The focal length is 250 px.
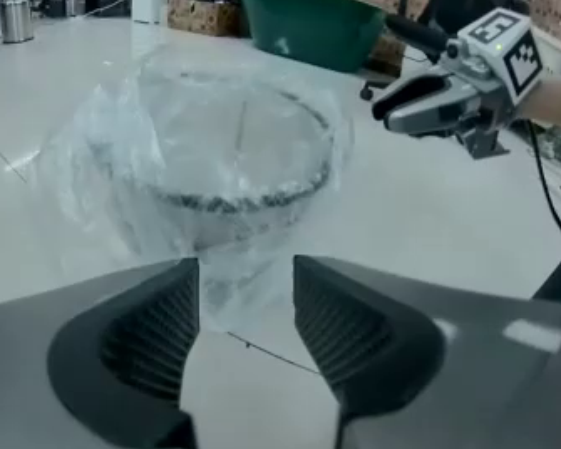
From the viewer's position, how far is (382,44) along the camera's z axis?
1792mm

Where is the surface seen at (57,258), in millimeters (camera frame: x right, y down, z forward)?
(-345, 80, 331)

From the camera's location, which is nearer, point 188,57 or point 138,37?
point 188,57

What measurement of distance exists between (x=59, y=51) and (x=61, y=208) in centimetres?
139.8

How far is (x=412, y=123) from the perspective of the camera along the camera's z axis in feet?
0.78

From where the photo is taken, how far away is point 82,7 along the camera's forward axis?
182.4cm

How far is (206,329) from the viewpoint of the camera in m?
0.35

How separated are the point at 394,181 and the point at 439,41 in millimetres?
670

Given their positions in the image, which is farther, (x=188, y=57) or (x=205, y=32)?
(x=205, y=32)

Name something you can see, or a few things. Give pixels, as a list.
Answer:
- bagged basket (230, 156)

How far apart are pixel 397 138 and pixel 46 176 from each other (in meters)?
1.12

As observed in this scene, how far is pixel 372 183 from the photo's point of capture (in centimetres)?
66.4

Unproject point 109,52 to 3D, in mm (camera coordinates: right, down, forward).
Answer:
(-977, -911, 1007)

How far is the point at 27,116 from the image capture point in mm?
505

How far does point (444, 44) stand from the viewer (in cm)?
75.1

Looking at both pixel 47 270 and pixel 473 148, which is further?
pixel 47 270

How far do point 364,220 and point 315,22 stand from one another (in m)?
1.54

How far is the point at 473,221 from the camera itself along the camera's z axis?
62.1cm
